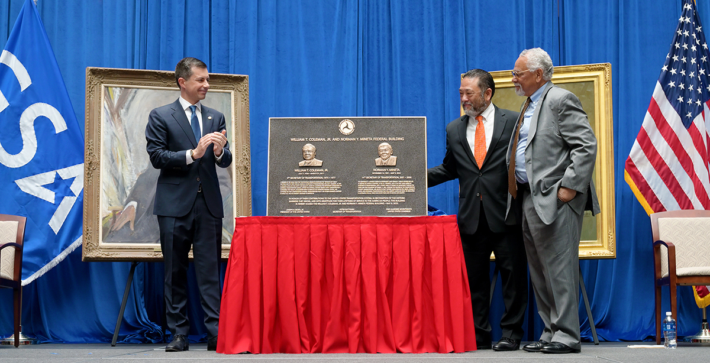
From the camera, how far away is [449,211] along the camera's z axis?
16.3ft

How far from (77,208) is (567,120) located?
356 centimetres

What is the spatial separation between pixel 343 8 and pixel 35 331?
3550mm

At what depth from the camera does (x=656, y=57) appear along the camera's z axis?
5.15 m

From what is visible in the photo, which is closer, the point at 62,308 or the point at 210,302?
the point at 210,302

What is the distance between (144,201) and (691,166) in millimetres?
4116

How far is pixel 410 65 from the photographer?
16.8 ft

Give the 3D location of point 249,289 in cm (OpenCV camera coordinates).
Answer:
(-57, 59, 338)

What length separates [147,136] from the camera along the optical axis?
12.4 feet

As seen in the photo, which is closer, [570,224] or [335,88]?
[570,224]

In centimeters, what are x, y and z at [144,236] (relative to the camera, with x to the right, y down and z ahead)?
(-152, 40, 448)

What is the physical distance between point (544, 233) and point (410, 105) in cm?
204

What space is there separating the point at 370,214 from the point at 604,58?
9.15 ft

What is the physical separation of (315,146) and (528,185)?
1238mm

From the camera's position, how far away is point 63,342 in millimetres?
4770

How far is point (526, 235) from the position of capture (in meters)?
3.47

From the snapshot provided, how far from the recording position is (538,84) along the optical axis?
354 centimetres

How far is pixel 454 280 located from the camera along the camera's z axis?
3.39m

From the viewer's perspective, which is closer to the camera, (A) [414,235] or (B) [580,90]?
(A) [414,235]

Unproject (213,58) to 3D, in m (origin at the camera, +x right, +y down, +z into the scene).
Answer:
(-1.16, -1.01, 5.07)

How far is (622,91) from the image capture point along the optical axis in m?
5.07
